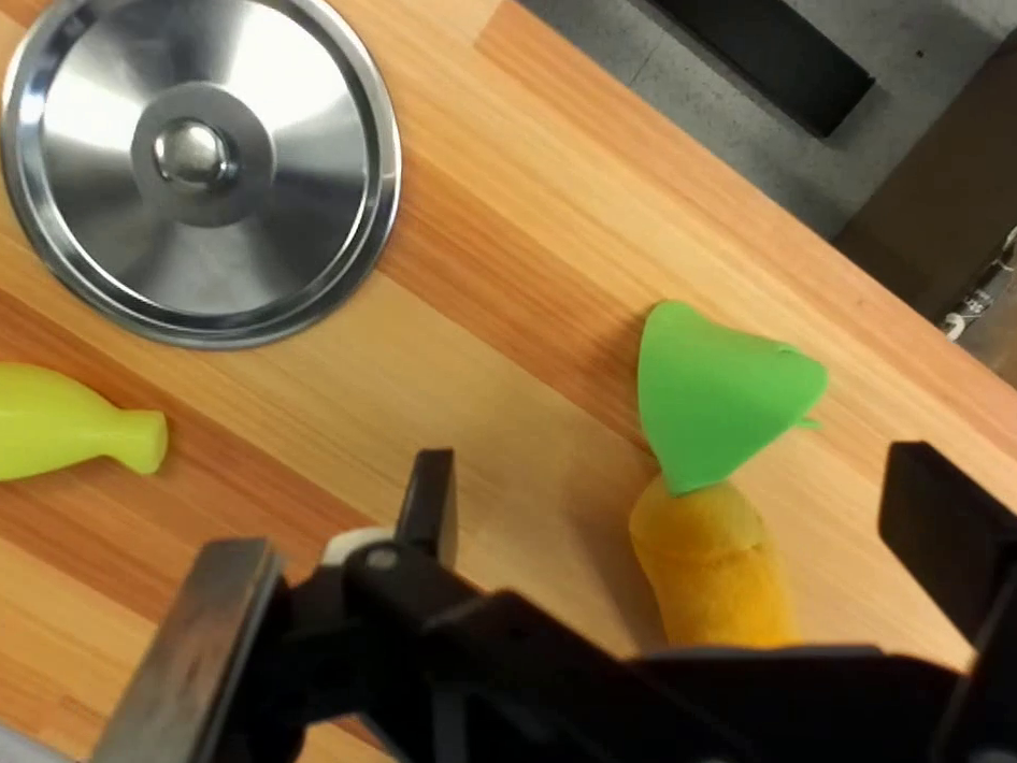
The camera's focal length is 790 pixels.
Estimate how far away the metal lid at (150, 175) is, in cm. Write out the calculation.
Actual span ~ 9.9 cm
Edge pixels: (2, 175), (400, 175)
Span in pixels = 400 - 2 = 398 px
Depth = focal length * actual span / span in pixels = 790 * 9.9 / 398 = 19.7 cm
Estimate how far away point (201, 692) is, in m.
0.083
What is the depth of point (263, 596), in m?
0.101
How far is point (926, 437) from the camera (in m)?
0.236
